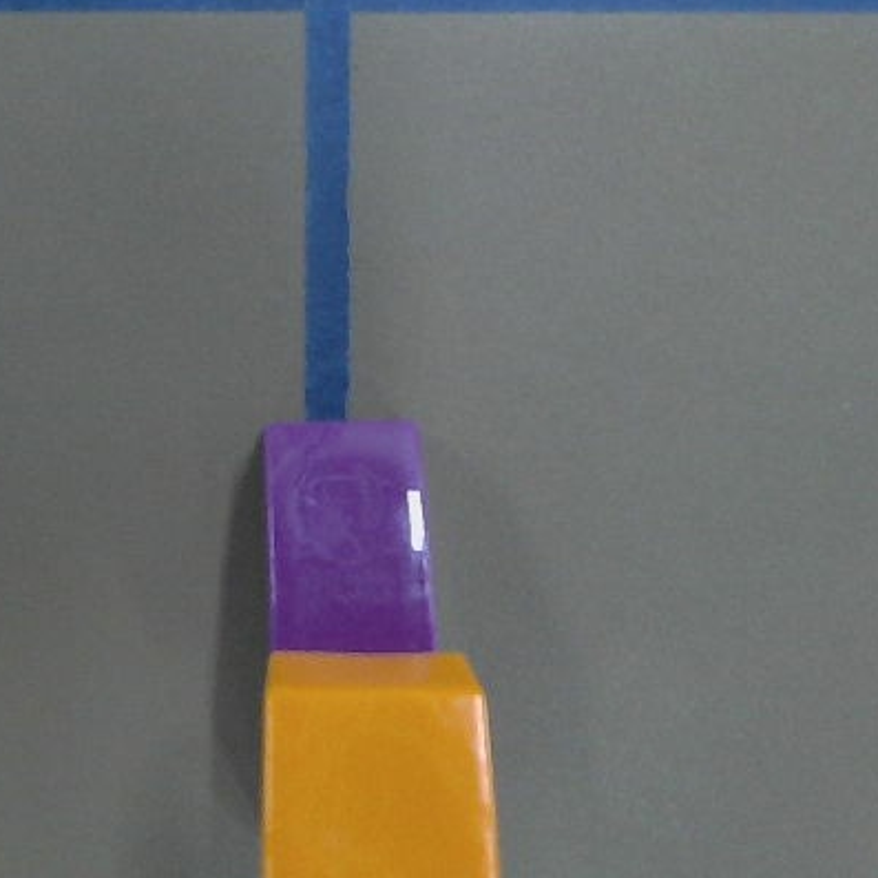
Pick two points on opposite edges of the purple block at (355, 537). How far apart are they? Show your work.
Actual size ≈ 3.0 cm
Edges: (268, 540), (427, 535)
Size in the image = √((427 − 268)² + (540 − 535)²) = 159 px
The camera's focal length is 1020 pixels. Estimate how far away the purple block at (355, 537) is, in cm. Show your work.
Depth = focal length × actual size ÷ size in the image = 1020 × 3.0 ÷ 159 = 19.2 cm
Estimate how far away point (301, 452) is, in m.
0.202
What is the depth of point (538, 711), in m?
0.225
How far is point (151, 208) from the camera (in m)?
0.226
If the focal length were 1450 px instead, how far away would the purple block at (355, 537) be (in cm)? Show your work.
Depth = focal length × actual size ÷ size in the image = 1450 × 3.0 ÷ 159 = 27.4 cm
